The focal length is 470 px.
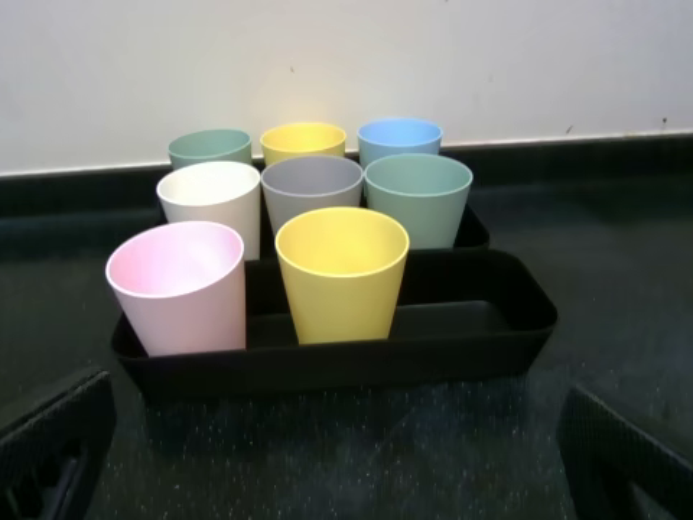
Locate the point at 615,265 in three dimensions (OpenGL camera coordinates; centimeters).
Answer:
(22.1, -0.4, -40.1)

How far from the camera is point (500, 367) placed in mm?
283

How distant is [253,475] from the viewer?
241 millimetres

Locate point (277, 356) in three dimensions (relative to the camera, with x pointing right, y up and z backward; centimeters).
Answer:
(-3.8, -5.3, -25.6)

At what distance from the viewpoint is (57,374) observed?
30.1 centimetres

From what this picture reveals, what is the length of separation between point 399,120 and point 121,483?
1.199 ft

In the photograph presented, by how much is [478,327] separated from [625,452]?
25.9 cm

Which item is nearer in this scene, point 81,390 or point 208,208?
point 81,390

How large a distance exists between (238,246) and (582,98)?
0.410 m

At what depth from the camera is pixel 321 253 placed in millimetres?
299

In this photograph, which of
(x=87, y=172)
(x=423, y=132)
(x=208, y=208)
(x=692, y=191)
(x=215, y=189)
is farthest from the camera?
(x=692, y=191)

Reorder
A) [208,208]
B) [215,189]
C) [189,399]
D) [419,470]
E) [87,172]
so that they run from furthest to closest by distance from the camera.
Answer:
[87,172]
[215,189]
[208,208]
[189,399]
[419,470]

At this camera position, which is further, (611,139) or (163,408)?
(611,139)

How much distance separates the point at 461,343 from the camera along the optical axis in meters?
0.264

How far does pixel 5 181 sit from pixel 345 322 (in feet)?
1.443

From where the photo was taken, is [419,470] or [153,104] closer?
[419,470]

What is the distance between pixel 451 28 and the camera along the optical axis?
0.443m

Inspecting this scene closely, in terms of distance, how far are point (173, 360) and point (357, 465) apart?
0.113m

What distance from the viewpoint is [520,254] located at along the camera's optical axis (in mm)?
415

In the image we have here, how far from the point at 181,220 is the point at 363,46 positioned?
0.249m

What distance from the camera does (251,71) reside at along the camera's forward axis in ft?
1.466

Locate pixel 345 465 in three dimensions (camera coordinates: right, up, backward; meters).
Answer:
(-0.001, -0.109, -0.247)

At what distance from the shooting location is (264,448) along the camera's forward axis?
25.5 cm
